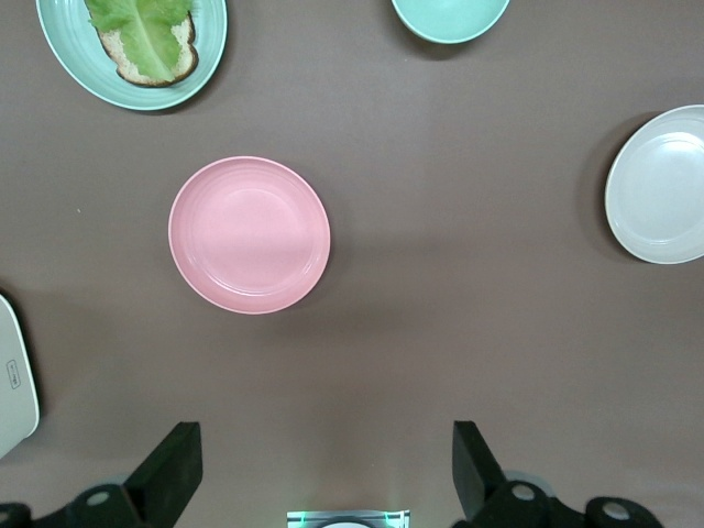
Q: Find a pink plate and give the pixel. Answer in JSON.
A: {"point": [250, 233]}
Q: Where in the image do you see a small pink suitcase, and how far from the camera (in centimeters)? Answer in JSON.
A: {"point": null, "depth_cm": null}
